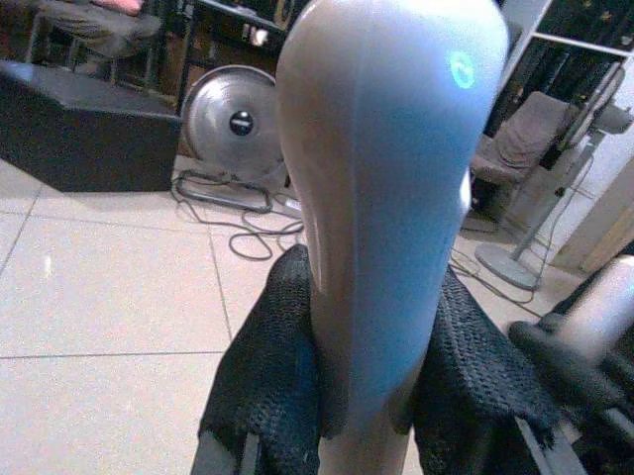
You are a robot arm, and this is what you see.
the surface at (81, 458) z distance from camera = 66.0 centimetres
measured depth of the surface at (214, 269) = 116.6 centimetres
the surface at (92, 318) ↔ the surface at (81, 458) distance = 31.1 centimetres
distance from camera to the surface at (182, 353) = 89.0 centimetres
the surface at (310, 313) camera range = 6.6 centimetres
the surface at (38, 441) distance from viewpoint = 65.9 centimetres
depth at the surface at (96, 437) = 69.3 centimetres
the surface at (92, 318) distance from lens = 88.5 centimetres
